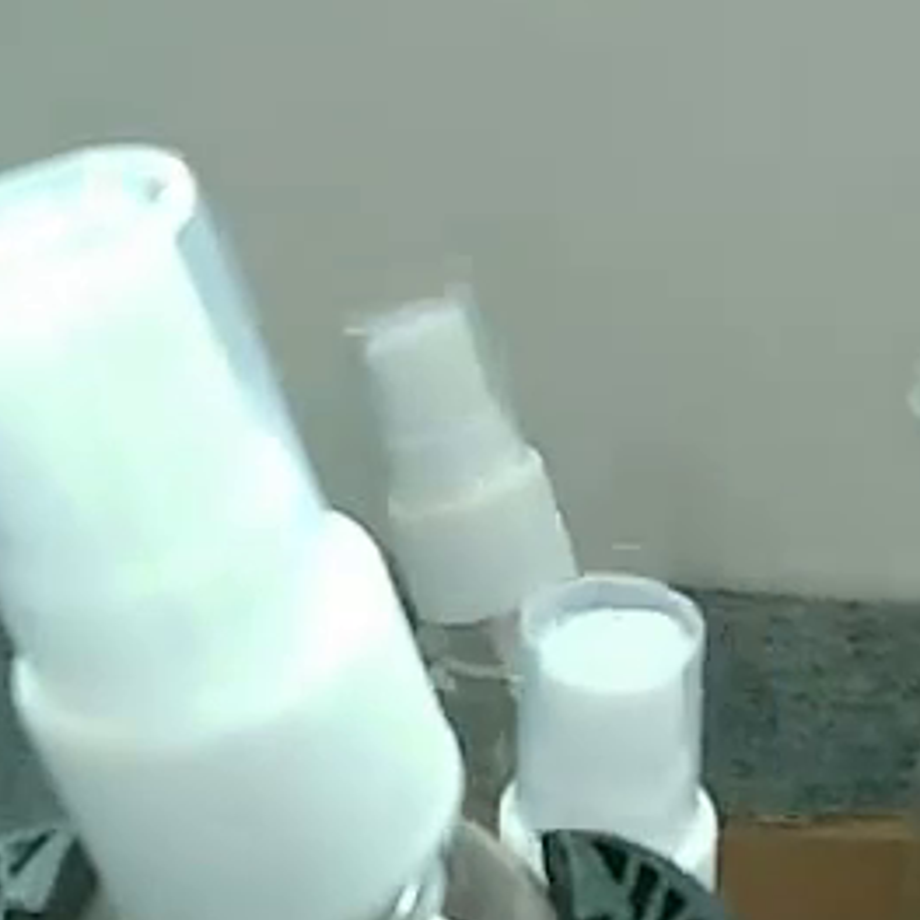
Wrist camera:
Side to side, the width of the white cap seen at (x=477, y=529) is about 1.8 cm.
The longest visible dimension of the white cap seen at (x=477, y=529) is 4.2 cm.
